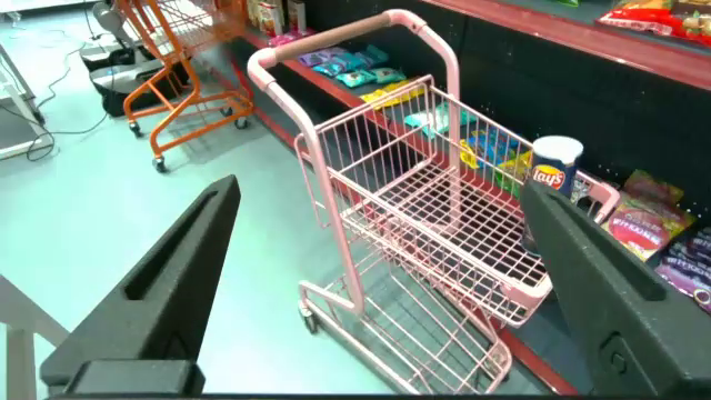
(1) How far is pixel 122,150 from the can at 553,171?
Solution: In the real scene, pixel 122,150 and the can at 553,171 are separated by 211 cm, point to point.
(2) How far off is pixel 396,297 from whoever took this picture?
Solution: The distance from the camera to pixel 396,297 is 122 cm.
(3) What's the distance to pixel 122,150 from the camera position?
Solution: The z-distance from the camera to pixel 122,150 is 193 cm.
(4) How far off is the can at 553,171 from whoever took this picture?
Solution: The distance between the lens and the can at 553,171 is 54 cm.
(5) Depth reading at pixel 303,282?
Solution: From the lens, pixel 303,282 is about 103 cm away.
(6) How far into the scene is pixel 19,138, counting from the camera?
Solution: Pixel 19,138 sits 208 cm from the camera.
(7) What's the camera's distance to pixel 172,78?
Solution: From the viewpoint of this photo, pixel 172,78 is 204 cm away.
